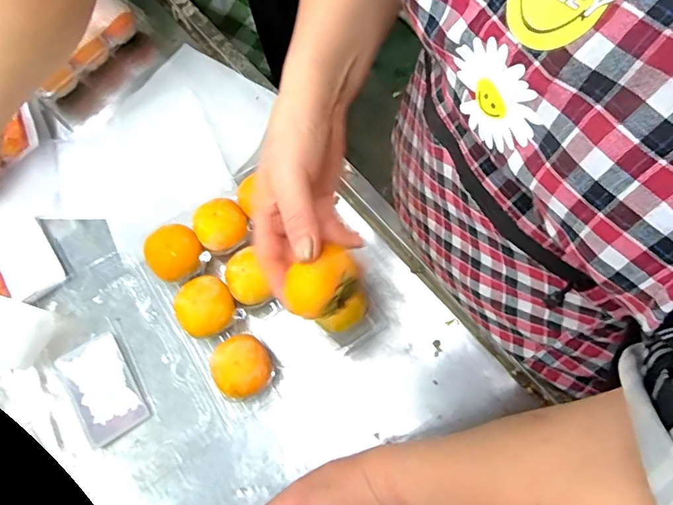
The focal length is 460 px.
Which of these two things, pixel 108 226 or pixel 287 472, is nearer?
pixel 287 472

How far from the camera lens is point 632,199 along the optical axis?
0.156 metres

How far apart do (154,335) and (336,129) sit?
0.293m

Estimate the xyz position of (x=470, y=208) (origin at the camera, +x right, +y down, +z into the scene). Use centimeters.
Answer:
(8.8, -2.9, 30.6)

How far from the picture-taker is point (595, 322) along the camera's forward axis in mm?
290

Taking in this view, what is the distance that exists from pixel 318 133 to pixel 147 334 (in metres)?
0.297

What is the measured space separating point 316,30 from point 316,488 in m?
0.340

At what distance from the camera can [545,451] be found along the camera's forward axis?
250mm

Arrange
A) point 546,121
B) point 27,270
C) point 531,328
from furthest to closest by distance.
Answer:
1. point 27,270
2. point 531,328
3. point 546,121

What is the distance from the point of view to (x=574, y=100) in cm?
16.2

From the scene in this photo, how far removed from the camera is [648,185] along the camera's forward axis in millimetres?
150

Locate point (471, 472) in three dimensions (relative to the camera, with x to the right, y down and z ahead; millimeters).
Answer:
(82, 135, 284)

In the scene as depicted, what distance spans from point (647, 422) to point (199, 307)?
13.79 inches

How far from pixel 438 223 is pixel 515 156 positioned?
164 millimetres

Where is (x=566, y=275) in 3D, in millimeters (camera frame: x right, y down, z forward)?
(136, 14, 276)

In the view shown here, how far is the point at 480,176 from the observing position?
0.288 metres

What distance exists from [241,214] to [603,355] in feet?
1.111

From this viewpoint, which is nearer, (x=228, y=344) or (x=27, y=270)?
(x=228, y=344)

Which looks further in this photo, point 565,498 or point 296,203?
point 296,203

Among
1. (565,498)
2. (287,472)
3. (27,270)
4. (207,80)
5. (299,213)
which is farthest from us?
(207,80)

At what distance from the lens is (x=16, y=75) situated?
45.9cm

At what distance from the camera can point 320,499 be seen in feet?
1.168

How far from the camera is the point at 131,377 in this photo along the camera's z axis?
462mm
